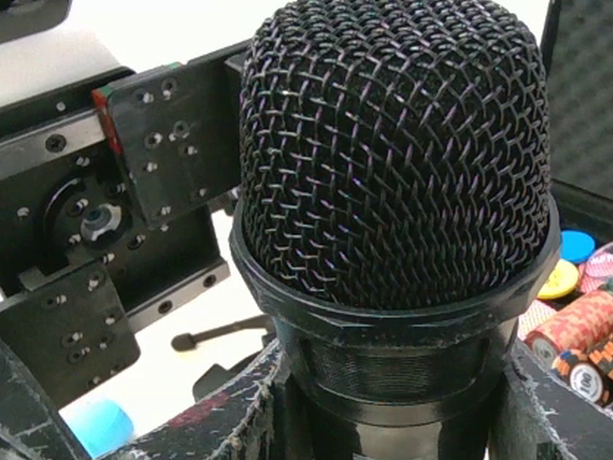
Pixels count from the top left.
How far off is the surface at (43, 47) from whoever took this picture? -> The range from the camera to the surface at (43, 47) is 196 mm.
How far off is the surface at (387, 340) from whoever took this picture? -> The range from the camera to the surface at (387, 340) is 85 mm.
How far off is the surface at (357, 290) from whoever took this picture? -> The range from the camera to the surface at (357, 290) is 84 mm.
How far off is the surface at (519, 368) from whoever took this picture? -> The range from the camera to the surface at (519, 368) is 108 mm.
How far off is the surface at (399, 58) from whoever took this picture? -> The range from the camera to the surface at (399, 58) is 75 mm.
How far off is the surface at (516, 437) from whoever took this picture? -> The range from the camera to the surface at (516, 437) is 95 mm.
how far between the surface at (516, 437) and the surface at (399, 58) -> The distance separating the surface at (516, 437) and the surface at (399, 58) is roughly 60 mm.
In this image, is the surface at (418, 268) over 160 mm away from the camera? -> no
